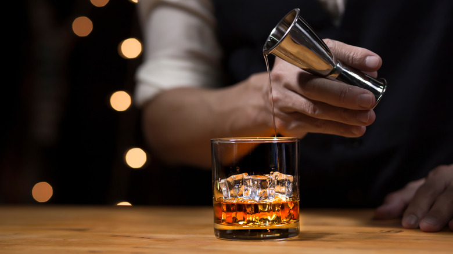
The stainless steel jigger near (315, 54) appears at a camera distance of sixty-one centimetres.
The rocks glass appears at a camera distance of sixty centimetres.
The ice cube near (259, 187) appears at a camera distance of sixty centimetres.
The point at (353, 15) appears at a camera distance of ninety centimetres.
